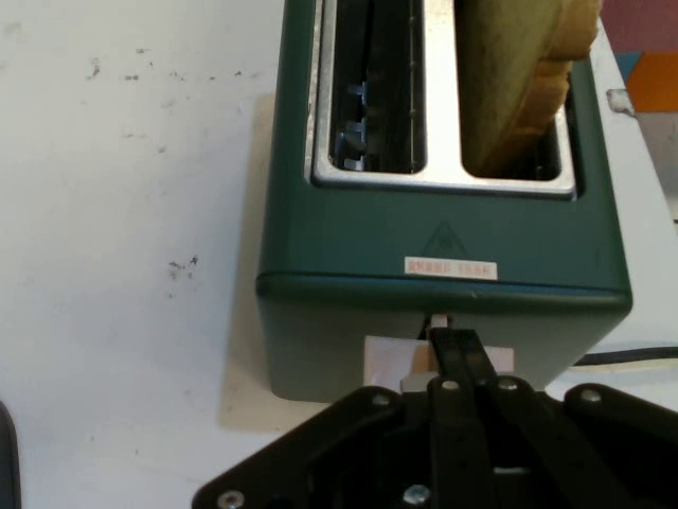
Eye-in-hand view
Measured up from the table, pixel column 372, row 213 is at 15.9cm.
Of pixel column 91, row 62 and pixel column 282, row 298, pixel column 282, row 298 is higher.
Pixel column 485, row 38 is 14.4cm above the table.
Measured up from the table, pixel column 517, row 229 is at 15.9cm.
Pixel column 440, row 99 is 15.9cm above the table.
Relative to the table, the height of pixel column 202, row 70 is 0.0cm.
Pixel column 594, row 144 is 15.7cm above the table.
